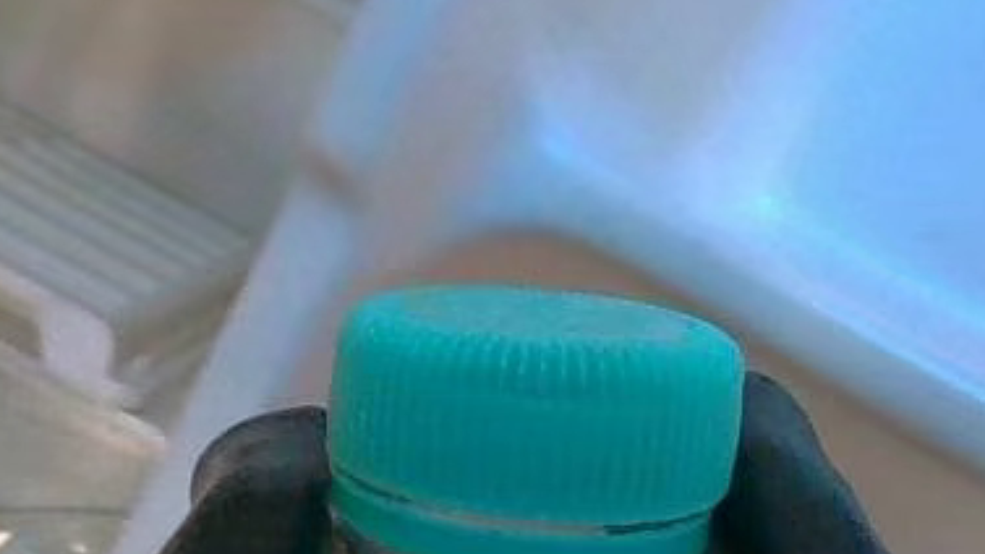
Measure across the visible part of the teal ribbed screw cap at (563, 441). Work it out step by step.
Actual size ≈ 2.9 cm
Opposite edges: (331, 421), (734, 457)
Size in pixels = √((734 - 331)² + (457 - 421)²) = 405 px
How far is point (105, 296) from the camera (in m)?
0.306
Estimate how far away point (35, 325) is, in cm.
31.4
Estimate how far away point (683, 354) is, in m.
0.072
